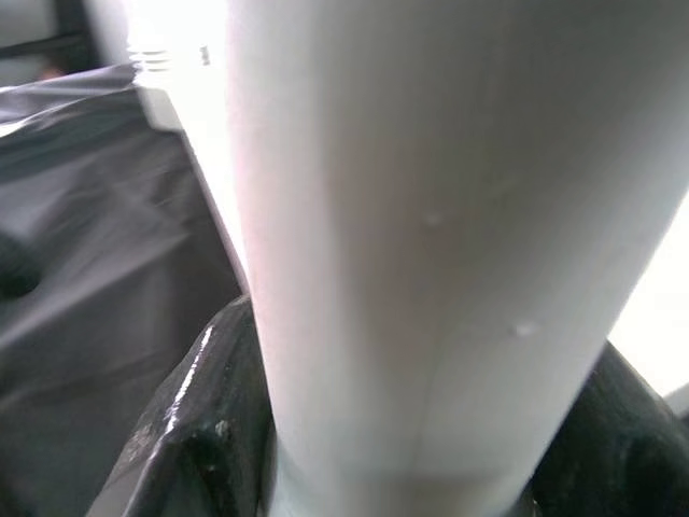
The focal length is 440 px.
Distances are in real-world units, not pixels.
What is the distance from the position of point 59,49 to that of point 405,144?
1049 mm

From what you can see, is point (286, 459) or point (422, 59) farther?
point (286, 459)

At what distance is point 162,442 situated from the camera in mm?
55

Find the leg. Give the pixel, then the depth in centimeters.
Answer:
(432, 260), 4.9 centimeters

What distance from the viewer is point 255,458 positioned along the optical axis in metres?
0.063

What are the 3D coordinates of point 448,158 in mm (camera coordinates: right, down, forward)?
(11, -10, 44)

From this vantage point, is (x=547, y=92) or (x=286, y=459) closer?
(x=547, y=92)

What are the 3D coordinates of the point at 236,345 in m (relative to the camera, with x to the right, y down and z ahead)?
(-0.016, 0.014, 0.064)

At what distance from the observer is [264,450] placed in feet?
0.215

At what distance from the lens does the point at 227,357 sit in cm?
6.2

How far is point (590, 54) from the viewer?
0.134 ft

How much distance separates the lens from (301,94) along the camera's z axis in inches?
1.81

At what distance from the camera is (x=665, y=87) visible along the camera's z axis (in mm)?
43

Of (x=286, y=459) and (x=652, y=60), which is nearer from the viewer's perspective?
(x=652, y=60)

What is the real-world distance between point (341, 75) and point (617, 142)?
0.096 feet

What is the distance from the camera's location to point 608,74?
1.65 inches
